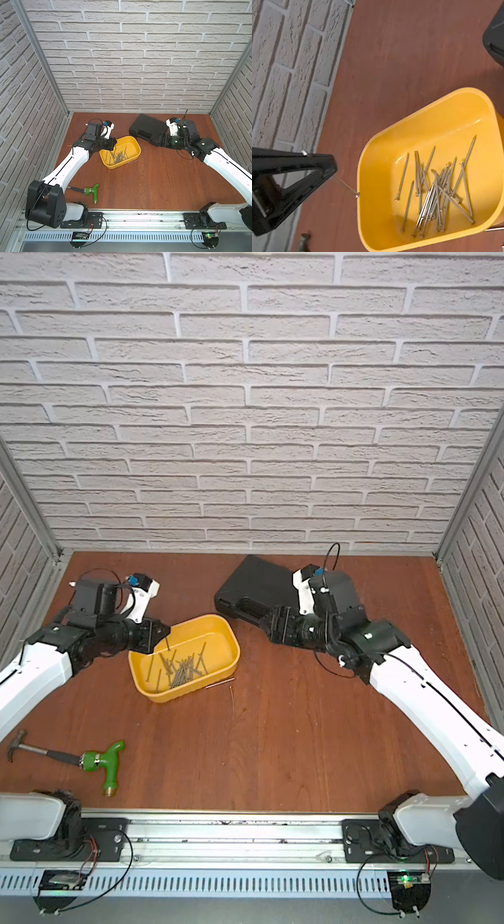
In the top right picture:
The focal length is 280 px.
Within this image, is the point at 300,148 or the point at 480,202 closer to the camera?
the point at 480,202

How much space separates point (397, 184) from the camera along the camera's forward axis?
47.2cm

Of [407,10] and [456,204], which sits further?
[407,10]

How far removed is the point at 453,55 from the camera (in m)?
0.45

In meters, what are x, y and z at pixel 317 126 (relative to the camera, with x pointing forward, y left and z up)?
(0.828, 0.146, -0.006)

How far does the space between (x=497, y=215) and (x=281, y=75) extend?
0.66 m

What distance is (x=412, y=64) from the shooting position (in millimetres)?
527

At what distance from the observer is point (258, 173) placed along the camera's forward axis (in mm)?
293

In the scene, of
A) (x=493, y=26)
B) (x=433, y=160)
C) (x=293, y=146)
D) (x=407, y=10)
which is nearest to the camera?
(x=493, y=26)

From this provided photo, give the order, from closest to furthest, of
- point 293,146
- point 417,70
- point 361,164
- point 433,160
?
point 433,160
point 361,164
point 417,70
point 293,146

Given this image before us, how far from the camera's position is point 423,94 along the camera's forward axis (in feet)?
1.58

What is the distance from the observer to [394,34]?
23.52 inches

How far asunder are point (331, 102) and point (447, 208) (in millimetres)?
435

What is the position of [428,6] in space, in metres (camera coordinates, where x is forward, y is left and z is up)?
(0.533, -0.098, 0.208)

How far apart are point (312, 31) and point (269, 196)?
0.59 m

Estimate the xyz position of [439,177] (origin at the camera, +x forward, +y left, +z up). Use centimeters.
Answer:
(39.8, -8.9, -7.1)

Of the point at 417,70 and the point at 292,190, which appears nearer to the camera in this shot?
the point at 292,190

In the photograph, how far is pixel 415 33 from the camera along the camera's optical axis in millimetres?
544

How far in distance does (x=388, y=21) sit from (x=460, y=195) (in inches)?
15.83

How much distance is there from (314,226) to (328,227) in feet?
0.18

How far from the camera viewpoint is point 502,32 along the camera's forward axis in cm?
29.6

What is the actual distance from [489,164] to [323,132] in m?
0.46

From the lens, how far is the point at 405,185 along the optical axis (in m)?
0.46
